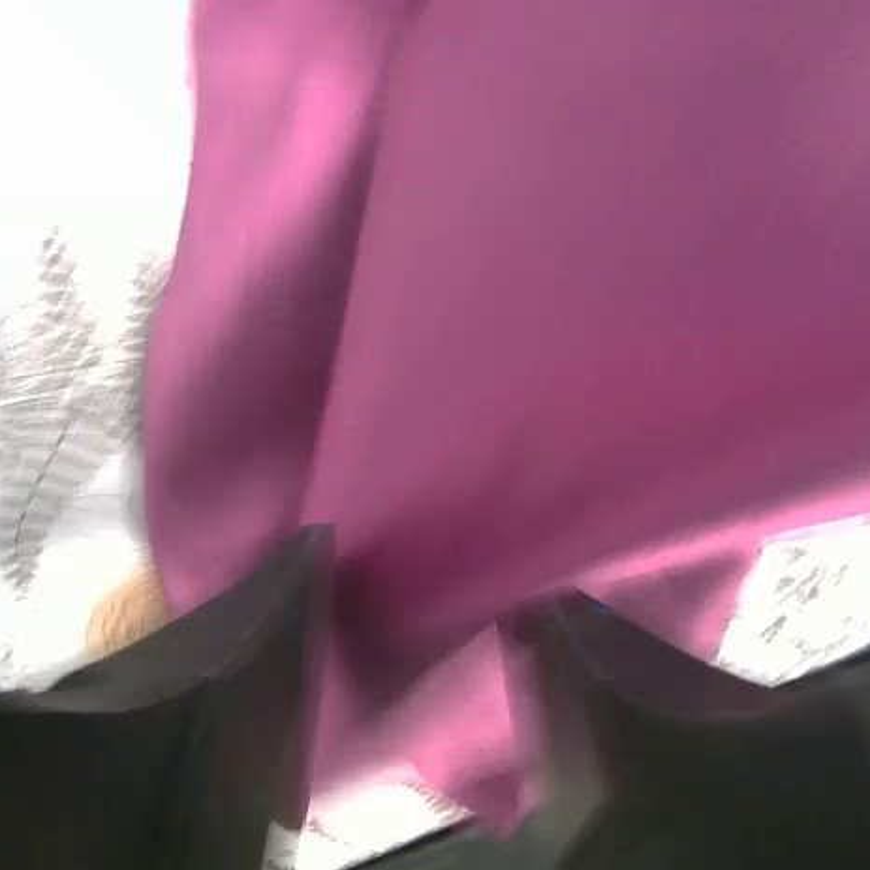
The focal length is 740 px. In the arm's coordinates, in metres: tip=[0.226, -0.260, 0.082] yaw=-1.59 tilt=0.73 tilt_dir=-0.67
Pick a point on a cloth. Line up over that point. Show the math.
Cloth: pixel (557, 290)
Spot straight below the gripper: (412, 546)
Offset right in the image ≈ 0.022 m
Offset up in the image ≈ 0.050 m
Image right, in the arm's axes = (cos(yaw), sin(yaw)) = (cos(-1.59), sin(-1.59)) = (-0.019, -1.000)
Image up, in the arm's axes = (-sin(yaw), cos(yaw)) = (1.000, -0.019)
Move = offset right × image right + offset up × image up = 0.022 × (-0.019, -1.000) + 0.050 × (1.000, -0.019) = (0.050, -0.023) m
Target = tip + move = (0.226, -0.260) + (0.050, -0.023) = (0.276, -0.283) m
Length of the move = √(0.050² + (-0.023)²) = 0.055 m
Lined up before the move (within 0.02 m)? 0.055 ≥ 0.02, so no
